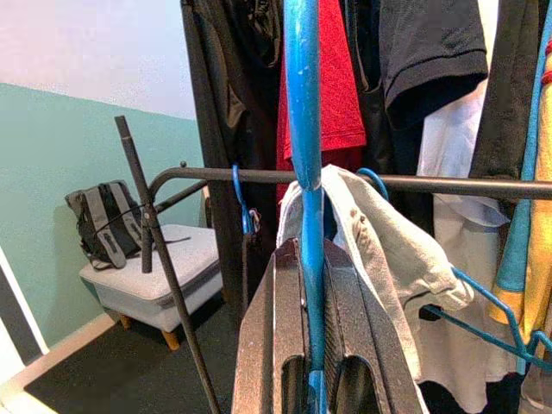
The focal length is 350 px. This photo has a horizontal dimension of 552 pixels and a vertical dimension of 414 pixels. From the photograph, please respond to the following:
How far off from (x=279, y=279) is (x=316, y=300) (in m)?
0.010

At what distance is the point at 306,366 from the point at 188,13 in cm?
49.5

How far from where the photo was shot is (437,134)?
1.129 feet

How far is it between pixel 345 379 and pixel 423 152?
336 millimetres

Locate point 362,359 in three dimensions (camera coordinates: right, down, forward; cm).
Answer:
(1.7, 3.0, 6.7)

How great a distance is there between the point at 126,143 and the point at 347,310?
49.1 cm

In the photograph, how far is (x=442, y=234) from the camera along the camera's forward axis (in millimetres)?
415

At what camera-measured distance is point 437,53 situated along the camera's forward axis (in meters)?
0.294

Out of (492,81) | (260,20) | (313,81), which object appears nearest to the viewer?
(313,81)

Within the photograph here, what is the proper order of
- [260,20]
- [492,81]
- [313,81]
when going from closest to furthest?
1. [313,81]
2. [492,81]
3. [260,20]

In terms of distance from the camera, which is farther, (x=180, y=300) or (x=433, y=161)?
(x=180, y=300)

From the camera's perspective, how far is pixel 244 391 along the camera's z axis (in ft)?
0.207

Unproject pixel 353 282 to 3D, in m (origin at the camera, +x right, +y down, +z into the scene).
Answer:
(0.018, 0.019, 0.081)

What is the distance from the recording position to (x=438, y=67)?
29.5 cm

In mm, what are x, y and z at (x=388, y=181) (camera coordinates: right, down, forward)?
(115, -21, 357)

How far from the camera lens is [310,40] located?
6.8 centimetres

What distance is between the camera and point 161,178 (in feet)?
1.748

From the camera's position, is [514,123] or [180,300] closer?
[514,123]

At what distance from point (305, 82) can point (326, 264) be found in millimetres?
43

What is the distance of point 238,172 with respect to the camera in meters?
0.426

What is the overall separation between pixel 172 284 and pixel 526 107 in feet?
1.799

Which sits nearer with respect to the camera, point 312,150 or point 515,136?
point 312,150

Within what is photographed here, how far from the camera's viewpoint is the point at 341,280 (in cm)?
8.1
